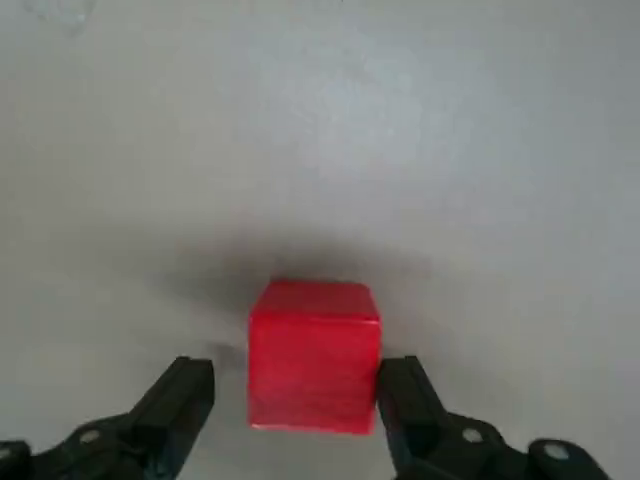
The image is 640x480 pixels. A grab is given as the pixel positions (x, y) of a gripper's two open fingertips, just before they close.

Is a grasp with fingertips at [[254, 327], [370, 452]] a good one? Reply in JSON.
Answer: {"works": false, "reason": "finger_hits_object"}

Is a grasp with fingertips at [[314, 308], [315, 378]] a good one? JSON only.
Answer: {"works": false, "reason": "too_narrow"}

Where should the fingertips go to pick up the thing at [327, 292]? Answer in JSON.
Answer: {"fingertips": [[235, 341], [394, 345]]}

